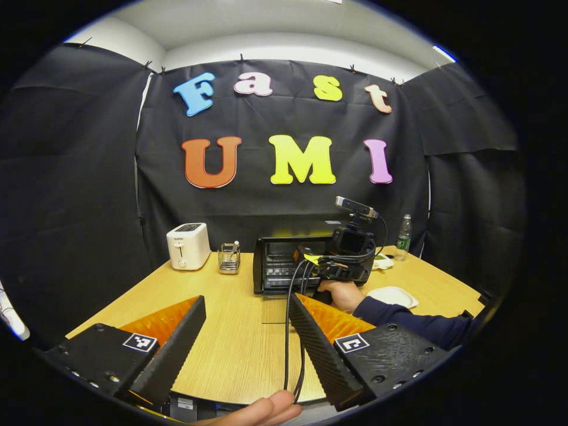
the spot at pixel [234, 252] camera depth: 60.4 centimetres.
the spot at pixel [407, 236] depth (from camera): 61.3 centimetres.
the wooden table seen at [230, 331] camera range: 30.3 centimetres.
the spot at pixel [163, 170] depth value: 76.8 centimetres.
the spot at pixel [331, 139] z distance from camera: 87.6 centimetres.
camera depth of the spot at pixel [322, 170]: 87.9 centimetres.
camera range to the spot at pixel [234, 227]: 85.2 centimetres.
